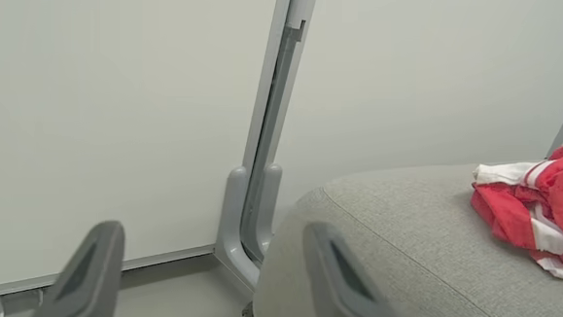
Depth to the surface at (x=169, y=103), please. Give it in centimetres.
71.2 cm
Depth to the surface at (x=146, y=214), please. Give it in centimetres.
76.6 cm
Depth to the surface at (x=333, y=104), please. Give it in centimetres.
92.7 cm
Depth to the surface at (x=455, y=209), please. Give it in centimetres.
55.7 cm
Depth to the surface at (x=36, y=30), please. Give it in centimetres.
56.0 cm
Depth to the surface at (x=478, y=137), please. Give it in centimetres.
129.0 cm
